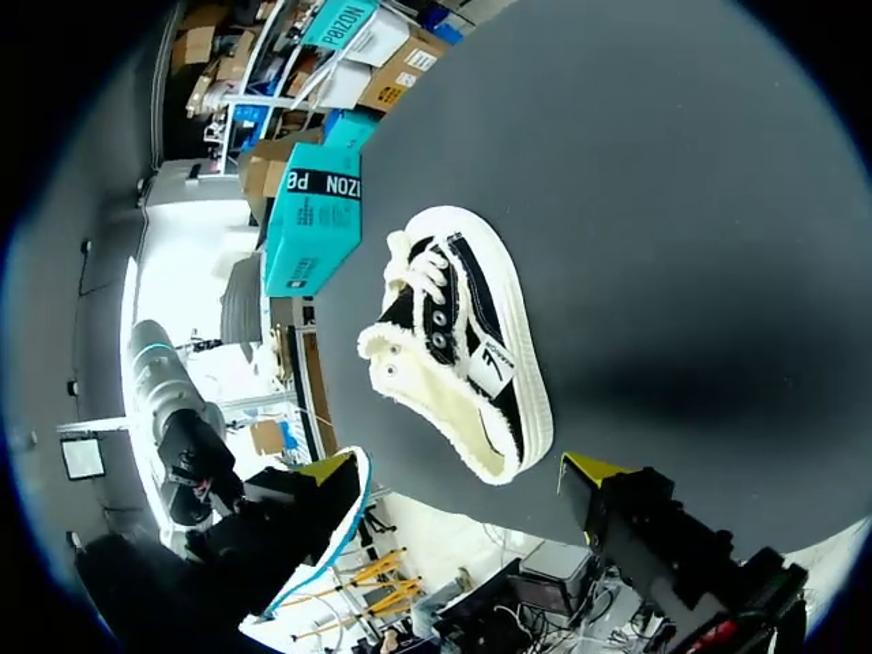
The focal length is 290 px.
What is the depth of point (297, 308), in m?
1.874
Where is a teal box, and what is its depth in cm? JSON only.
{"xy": [314, 230], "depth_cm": 41.0}
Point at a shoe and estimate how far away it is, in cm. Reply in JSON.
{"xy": [450, 353], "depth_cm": 19.1}
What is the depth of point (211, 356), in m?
2.102
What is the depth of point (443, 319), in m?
0.202
